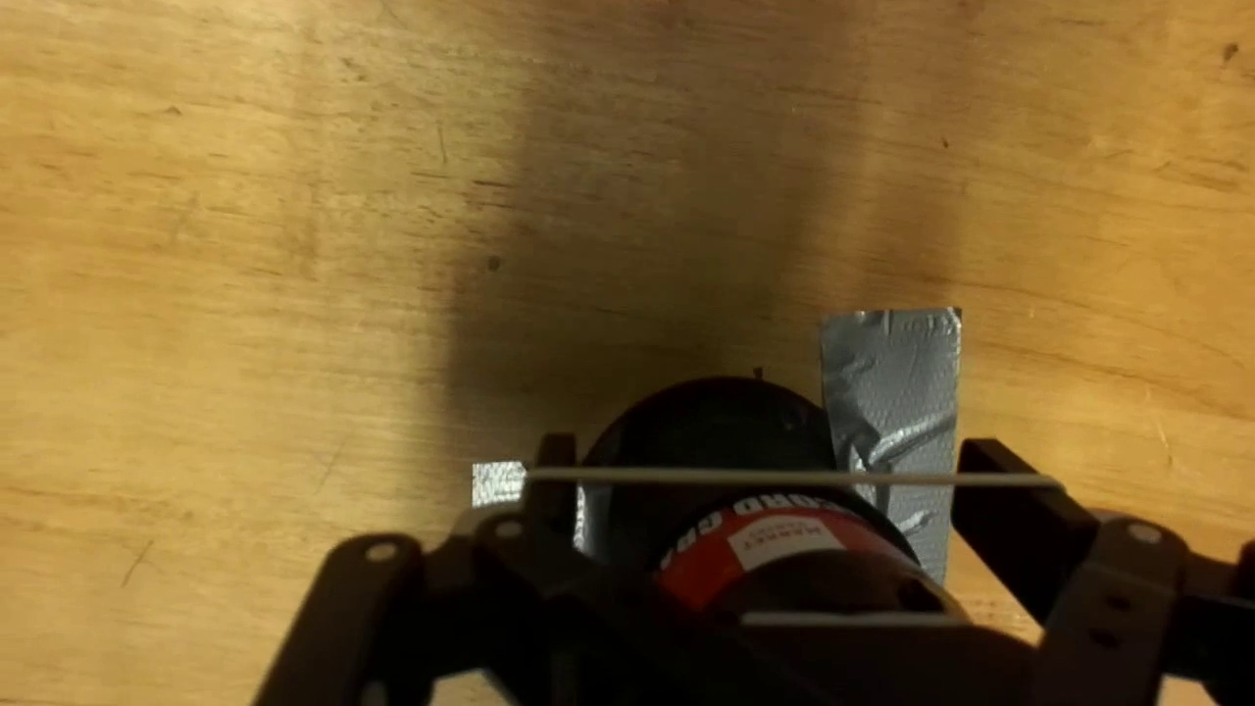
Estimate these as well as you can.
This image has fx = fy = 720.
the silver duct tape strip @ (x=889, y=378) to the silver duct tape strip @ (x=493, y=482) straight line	14 cm
